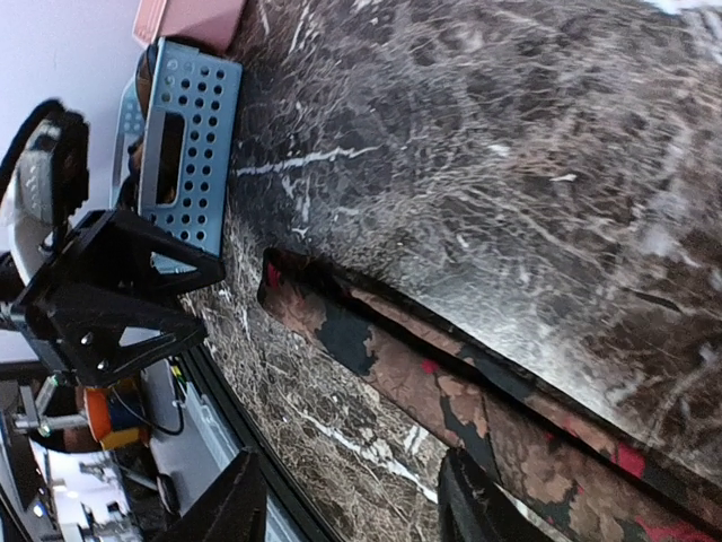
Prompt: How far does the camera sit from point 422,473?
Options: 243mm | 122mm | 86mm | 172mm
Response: 172mm

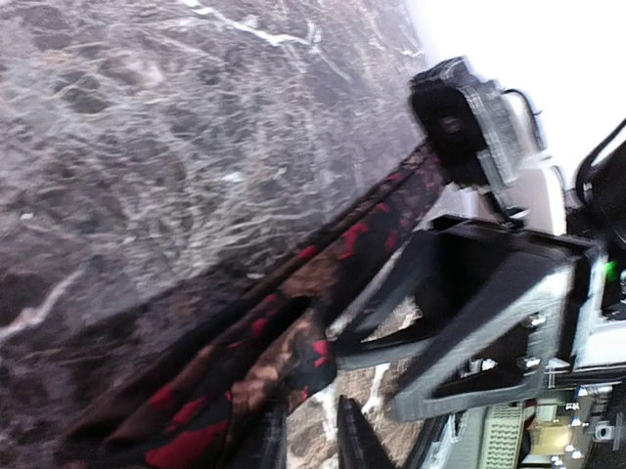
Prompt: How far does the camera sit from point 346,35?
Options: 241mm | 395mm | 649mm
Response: 241mm

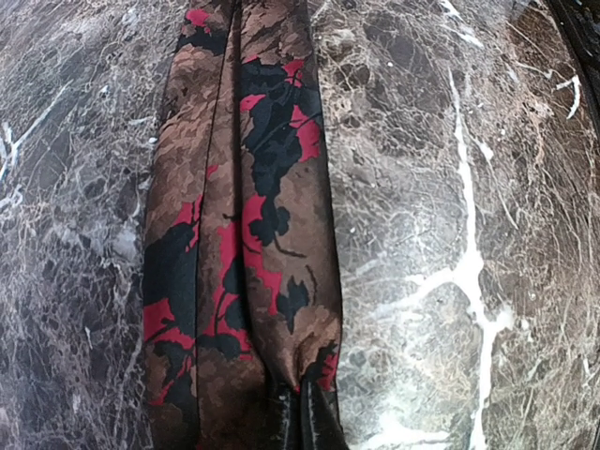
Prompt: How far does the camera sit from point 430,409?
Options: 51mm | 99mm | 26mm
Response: 99mm

